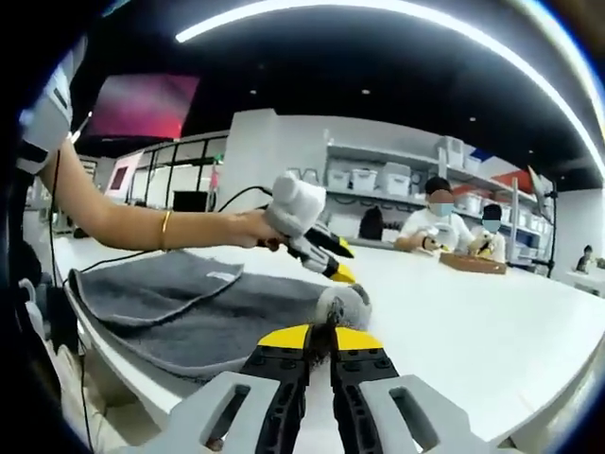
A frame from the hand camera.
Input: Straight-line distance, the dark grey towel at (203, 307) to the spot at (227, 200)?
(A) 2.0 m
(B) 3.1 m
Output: B
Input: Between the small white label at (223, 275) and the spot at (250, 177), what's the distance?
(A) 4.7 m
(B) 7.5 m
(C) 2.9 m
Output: C
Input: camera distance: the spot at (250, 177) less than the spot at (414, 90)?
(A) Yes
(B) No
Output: B
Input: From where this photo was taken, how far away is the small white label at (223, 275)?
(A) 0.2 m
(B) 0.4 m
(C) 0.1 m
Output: B
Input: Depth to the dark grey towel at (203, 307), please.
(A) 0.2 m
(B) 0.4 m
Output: A
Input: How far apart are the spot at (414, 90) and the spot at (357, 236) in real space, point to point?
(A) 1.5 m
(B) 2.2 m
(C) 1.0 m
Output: B
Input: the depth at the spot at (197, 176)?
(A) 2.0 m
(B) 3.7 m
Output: B
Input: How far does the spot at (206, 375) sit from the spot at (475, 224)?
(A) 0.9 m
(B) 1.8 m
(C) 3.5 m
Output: C
